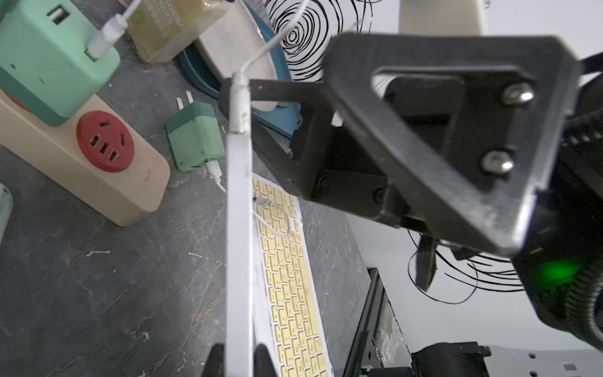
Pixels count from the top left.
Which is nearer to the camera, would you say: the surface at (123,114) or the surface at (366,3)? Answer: the surface at (123,114)
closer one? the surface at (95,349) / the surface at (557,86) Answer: The closer one is the surface at (557,86).
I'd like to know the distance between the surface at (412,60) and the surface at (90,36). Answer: I'd say 5.1 inches.
